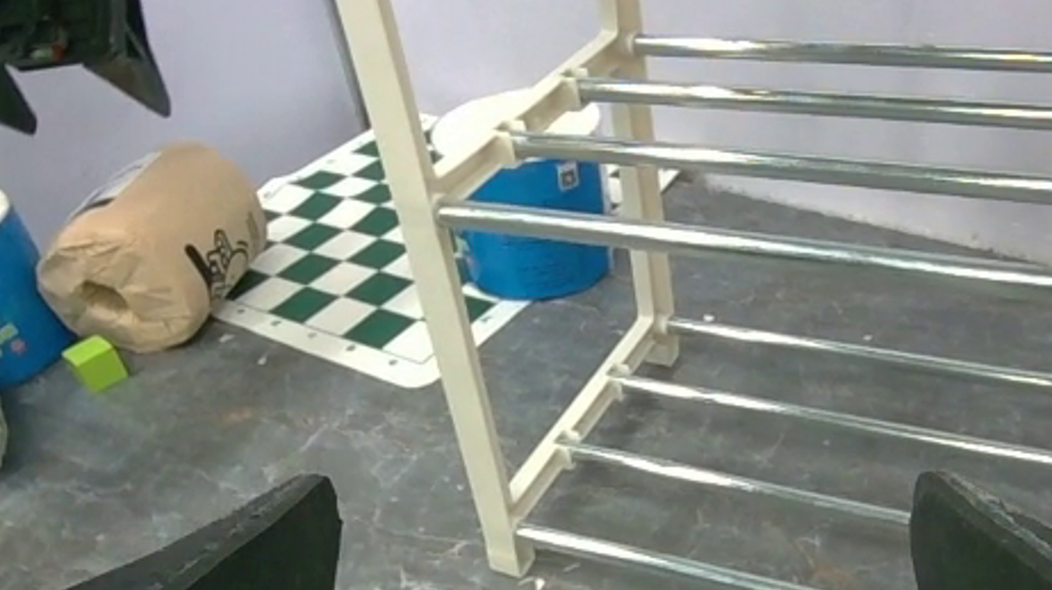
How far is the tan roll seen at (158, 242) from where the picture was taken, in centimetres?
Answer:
Around 61 centimetres.
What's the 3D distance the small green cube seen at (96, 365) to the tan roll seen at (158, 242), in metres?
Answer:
Around 0.09 metres.
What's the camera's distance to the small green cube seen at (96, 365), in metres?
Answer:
Around 0.62 metres.
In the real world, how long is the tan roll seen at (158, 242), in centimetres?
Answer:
Around 15 centimetres.
